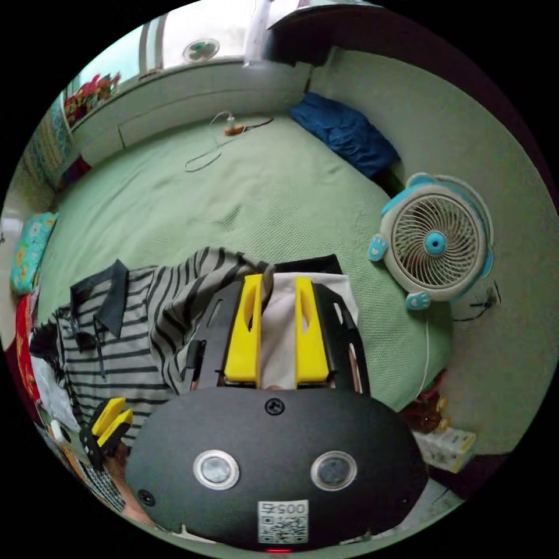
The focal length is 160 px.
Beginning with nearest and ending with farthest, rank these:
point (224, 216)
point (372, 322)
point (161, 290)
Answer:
1. point (161, 290)
2. point (372, 322)
3. point (224, 216)

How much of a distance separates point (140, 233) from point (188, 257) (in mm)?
230

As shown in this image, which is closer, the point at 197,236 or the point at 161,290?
the point at 161,290

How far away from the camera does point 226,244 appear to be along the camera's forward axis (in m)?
0.398

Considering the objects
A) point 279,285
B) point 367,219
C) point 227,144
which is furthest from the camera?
point 227,144

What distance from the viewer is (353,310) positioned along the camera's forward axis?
0.305m

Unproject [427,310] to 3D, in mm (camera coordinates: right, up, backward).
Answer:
(480, -97, -405)

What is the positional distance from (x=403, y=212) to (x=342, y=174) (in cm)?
39.8

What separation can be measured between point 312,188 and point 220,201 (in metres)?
0.324

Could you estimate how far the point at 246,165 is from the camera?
54.8 centimetres

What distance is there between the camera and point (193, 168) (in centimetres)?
52.5

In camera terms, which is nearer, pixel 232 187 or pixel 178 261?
pixel 178 261

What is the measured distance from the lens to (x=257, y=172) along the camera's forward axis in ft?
1.744

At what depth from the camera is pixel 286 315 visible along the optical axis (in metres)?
0.266

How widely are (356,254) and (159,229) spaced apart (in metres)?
0.598

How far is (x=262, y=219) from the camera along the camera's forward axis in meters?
0.446

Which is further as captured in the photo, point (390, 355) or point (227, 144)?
point (227, 144)

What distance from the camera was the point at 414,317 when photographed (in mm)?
392

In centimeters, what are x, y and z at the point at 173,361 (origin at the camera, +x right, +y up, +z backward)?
(-18.4, -13.5, -21.7)

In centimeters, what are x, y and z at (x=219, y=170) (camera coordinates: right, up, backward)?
(-24.5, 43.0, -52.4)

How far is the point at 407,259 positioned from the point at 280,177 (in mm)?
504

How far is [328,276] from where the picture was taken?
309 millimetres

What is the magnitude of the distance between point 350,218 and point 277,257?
0.300m
